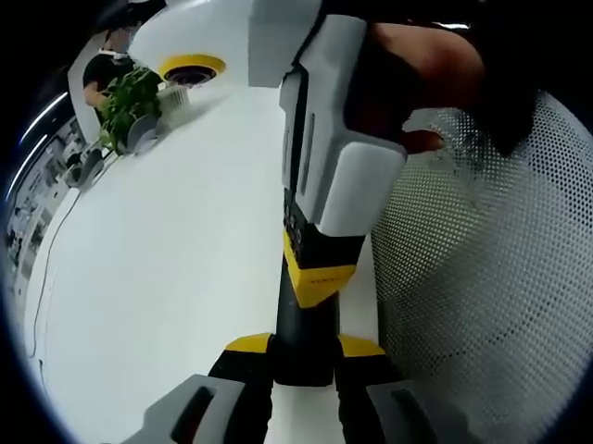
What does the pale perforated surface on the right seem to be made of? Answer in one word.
Mesh

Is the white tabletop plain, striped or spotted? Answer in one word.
Plain

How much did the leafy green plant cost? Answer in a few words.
Can't tell from the photo

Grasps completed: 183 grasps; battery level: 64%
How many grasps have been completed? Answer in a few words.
183 grasps

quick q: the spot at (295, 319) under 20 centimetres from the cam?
yes

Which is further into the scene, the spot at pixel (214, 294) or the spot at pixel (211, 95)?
the spot at pixel (211, 95)

